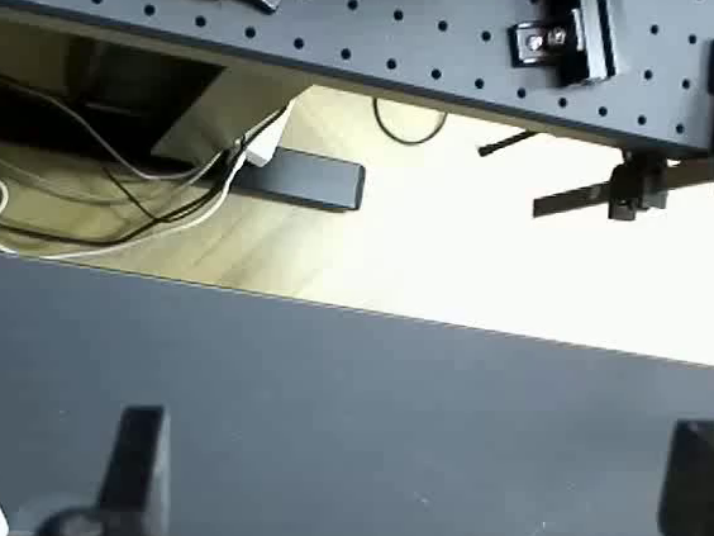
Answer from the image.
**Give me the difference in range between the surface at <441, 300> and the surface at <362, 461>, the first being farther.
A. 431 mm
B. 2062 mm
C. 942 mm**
C

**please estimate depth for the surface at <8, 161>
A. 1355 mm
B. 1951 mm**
A

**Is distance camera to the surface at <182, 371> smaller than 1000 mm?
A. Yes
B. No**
A

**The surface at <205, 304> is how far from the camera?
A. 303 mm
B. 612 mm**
B

